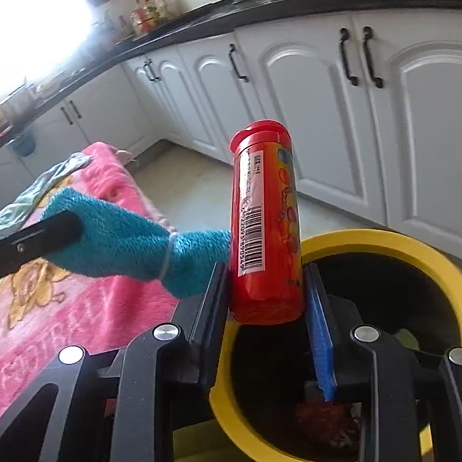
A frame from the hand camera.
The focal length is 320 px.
The yellow bin at (449, 269) sits 10.8 inches from the camera.
The breadth of the upright red tube at (266, 222) is about 1.1 inches.
From the lens, the upright red tube at (266, 222) is about 4.7 inches away.
